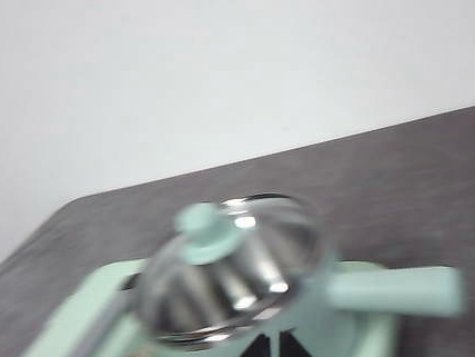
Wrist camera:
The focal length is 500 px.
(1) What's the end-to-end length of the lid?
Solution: About 0.147 metres.
